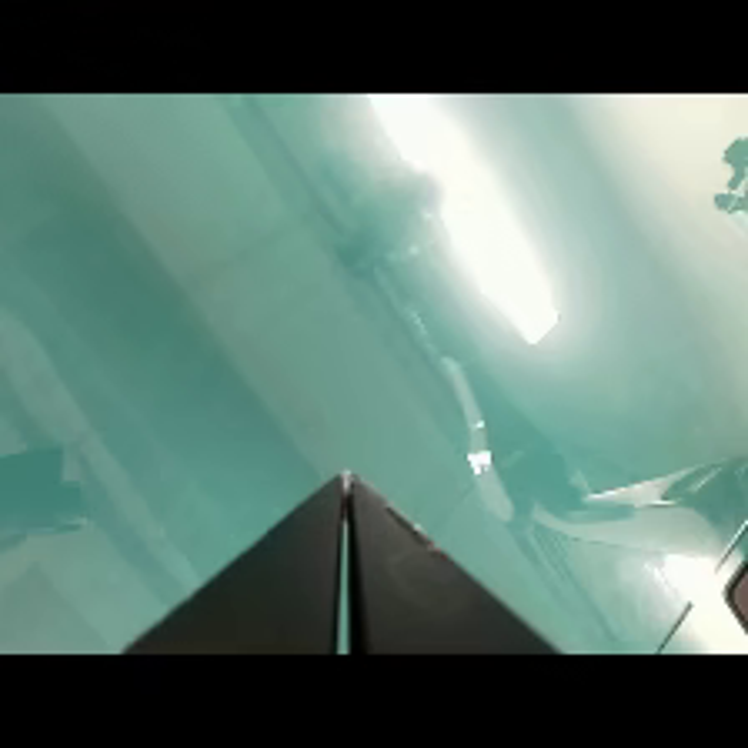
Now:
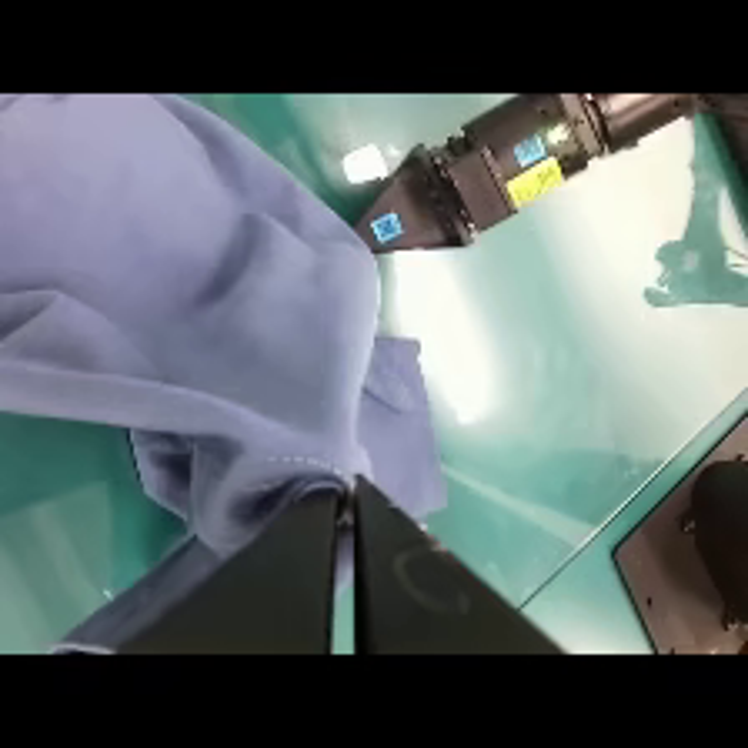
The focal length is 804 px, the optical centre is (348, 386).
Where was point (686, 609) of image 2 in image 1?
out of view
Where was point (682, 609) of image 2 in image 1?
out of view
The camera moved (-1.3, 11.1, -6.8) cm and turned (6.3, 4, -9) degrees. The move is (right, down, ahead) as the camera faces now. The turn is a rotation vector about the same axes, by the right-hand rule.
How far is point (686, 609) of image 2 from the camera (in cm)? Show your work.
In image 1: out of view, so can't triangulate
Estimated depth ≈ 66.6 cm
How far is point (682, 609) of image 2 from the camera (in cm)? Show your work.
In image 1: out of view, so can't triangulate
Estimated depth ≈ 66.4 cm
